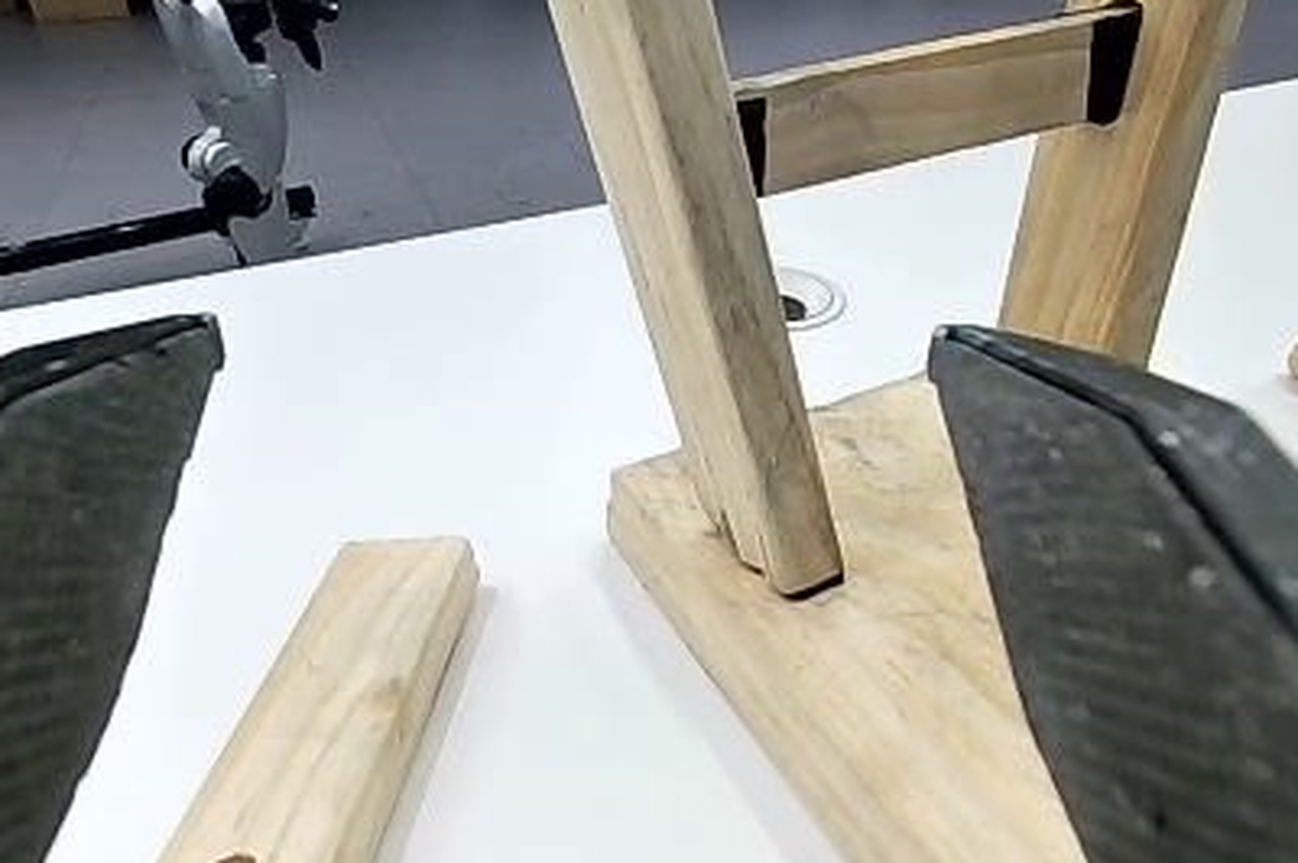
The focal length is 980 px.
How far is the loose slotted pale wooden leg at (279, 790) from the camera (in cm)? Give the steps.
Real size ≈ 4.0 cm
Edge pixels: (219, 756), (385, 851)
Size in the image = √((385 − 219)² + (851 − 756)²) = 191 px
Depth = focal length × real size / size in the image = 980 × 4.0 / 191 = 20.5 cm
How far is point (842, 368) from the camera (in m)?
0.378
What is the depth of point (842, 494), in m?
0.269
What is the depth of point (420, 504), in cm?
31.5
